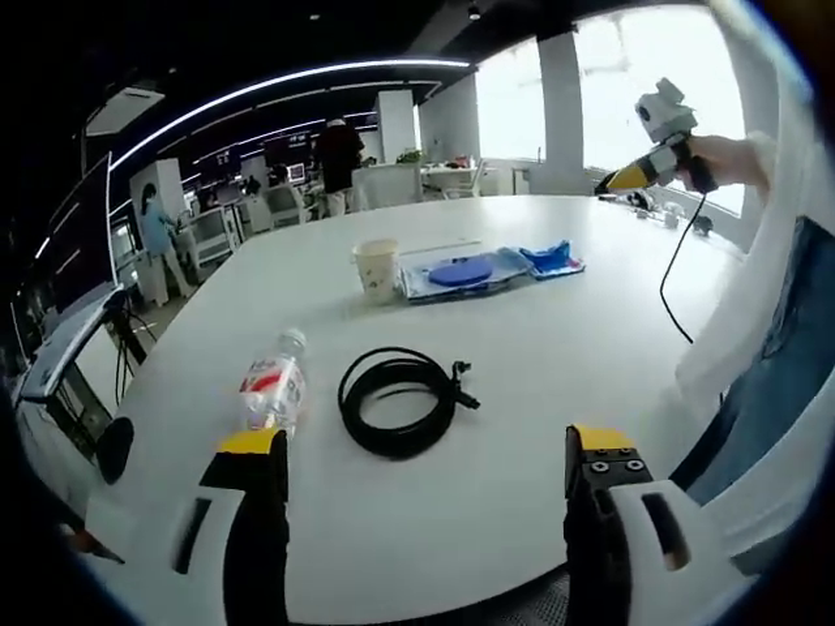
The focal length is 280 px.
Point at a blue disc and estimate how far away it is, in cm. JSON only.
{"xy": [467, 270], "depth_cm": 44.8}
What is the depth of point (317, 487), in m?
0.172
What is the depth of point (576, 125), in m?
2.077
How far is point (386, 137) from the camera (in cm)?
490.4
